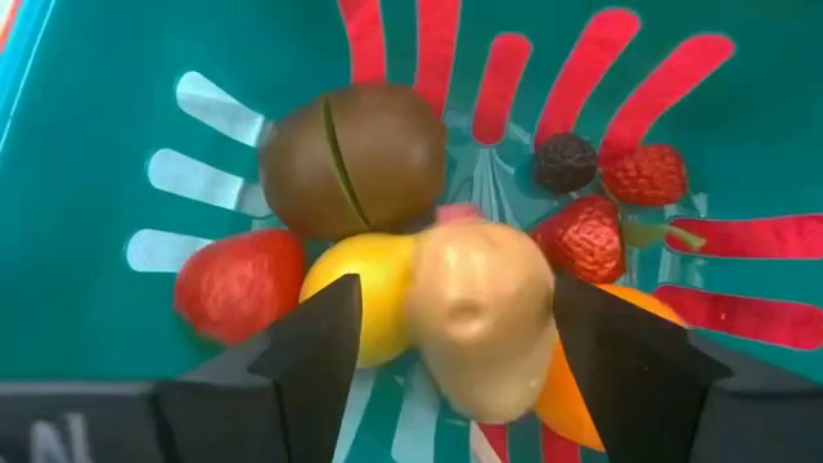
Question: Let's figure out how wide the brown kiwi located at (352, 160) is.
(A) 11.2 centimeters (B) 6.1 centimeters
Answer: (B)

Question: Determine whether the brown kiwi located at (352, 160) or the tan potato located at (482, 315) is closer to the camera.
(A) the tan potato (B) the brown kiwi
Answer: (A)

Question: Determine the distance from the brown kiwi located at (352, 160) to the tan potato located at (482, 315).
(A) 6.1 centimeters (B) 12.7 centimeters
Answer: (A)

